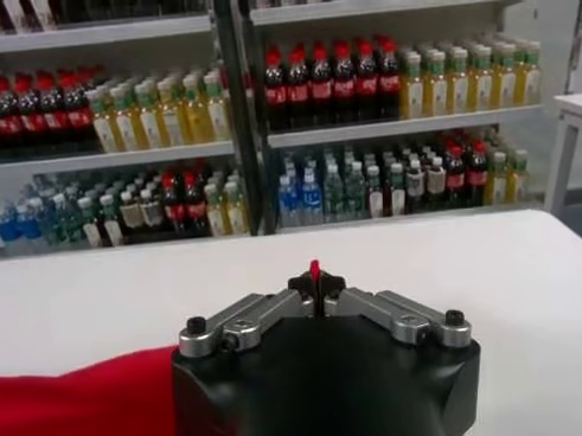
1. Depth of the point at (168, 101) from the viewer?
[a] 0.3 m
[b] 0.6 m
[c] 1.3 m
[c]
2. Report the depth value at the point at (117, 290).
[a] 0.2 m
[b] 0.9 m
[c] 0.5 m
[c]
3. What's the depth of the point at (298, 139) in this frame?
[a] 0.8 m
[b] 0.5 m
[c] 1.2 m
[c]
